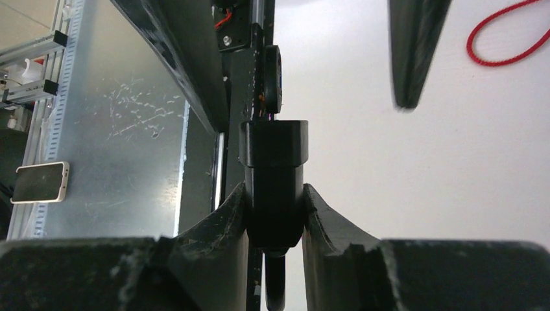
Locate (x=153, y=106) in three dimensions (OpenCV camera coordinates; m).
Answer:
(-0.221, -0.088, 0.496)

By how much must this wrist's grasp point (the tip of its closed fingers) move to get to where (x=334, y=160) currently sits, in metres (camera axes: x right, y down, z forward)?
(0.074, -0.012, 0.207)

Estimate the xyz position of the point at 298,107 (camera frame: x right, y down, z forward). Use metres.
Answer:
(0.030, -0.068, 0.391)

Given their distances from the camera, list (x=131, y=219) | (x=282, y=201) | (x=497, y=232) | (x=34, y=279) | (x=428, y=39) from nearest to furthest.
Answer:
1. (x=34, y=279)
2. (x=428, y=39)
3. (x=282, y=201)
4. (x=497, y=232)
5. (x=131, y=219)

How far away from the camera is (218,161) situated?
0.420 m

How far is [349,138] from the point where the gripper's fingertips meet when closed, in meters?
0.228

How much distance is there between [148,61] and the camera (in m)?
0.525

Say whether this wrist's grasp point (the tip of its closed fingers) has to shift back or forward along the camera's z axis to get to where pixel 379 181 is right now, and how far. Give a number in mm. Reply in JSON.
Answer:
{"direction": "forward", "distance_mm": 181}

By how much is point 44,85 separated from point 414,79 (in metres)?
0.777

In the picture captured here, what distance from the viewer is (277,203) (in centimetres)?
10.1

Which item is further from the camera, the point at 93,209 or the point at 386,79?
the point at 93,209

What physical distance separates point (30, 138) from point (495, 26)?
881 mm

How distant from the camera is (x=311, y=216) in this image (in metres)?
0.098

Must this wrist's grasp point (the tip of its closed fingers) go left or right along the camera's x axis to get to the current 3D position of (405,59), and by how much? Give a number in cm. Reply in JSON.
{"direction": "right", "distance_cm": 4.0}

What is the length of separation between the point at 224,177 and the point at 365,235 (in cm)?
34.9

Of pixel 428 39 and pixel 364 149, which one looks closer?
pixel 428 39

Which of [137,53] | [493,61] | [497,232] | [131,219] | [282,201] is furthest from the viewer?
[137,53]

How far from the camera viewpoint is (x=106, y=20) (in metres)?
0.605

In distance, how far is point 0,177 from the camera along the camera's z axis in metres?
0.683

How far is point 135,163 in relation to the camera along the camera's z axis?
0.486 m

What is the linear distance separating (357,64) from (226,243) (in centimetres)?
34.9

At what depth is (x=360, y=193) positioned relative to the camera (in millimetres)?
337

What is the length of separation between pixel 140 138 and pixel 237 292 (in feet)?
1.563

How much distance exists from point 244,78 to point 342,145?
187 millimetres

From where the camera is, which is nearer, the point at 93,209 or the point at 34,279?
the point at 34,279

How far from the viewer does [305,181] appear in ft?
1.202

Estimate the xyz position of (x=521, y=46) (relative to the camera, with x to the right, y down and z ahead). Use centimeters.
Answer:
(26.4, -11.9, 30.0)
